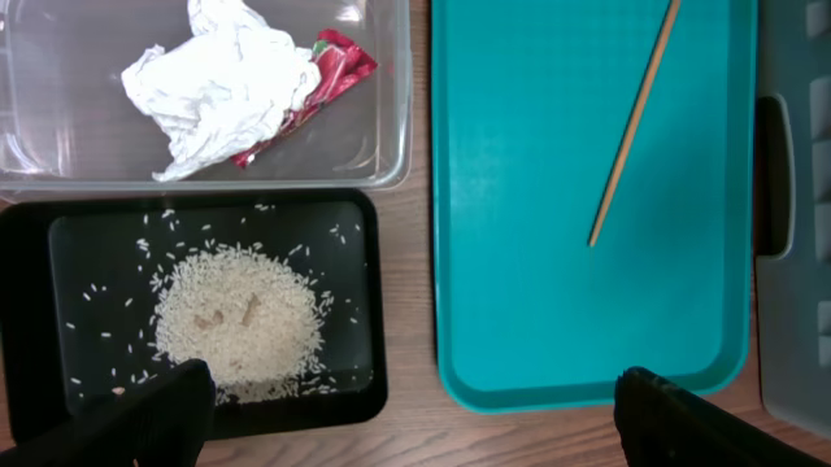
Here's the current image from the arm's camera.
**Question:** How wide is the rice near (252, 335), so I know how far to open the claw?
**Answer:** Around 5.2 inches.

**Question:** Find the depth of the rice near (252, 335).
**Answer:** Around 13.9 inches.

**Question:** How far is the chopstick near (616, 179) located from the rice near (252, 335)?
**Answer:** Around 13.7 inches.

